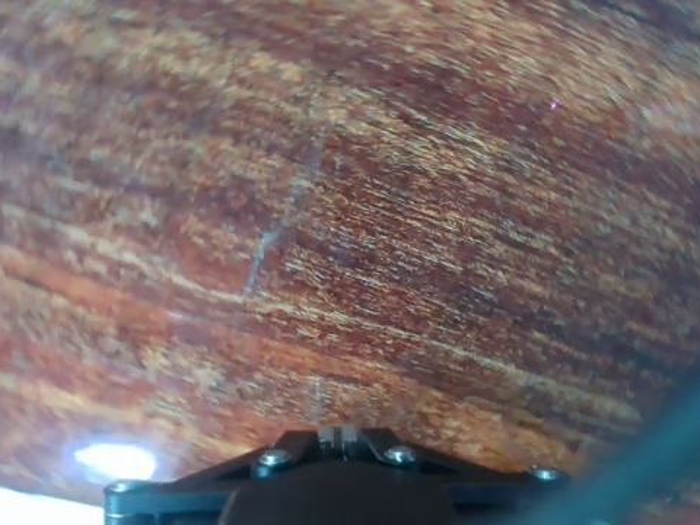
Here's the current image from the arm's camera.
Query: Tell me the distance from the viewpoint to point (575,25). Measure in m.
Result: 0.246 meters.
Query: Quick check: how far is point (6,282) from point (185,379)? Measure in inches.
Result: 3.1 inches.
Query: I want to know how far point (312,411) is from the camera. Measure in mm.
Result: 272 millimeters.
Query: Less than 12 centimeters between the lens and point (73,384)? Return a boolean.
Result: False
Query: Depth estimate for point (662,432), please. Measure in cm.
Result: 28.1 centimeters.
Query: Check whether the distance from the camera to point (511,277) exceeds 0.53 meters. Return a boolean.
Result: False
